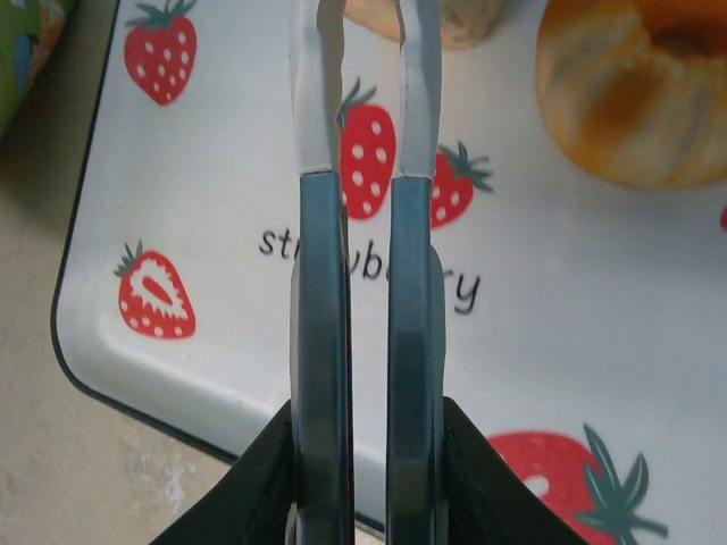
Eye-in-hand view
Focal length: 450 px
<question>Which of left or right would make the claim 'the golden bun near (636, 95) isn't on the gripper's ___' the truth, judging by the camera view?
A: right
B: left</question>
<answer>B</answer>
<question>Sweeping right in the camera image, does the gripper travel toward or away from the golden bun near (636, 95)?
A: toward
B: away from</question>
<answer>A</answer>
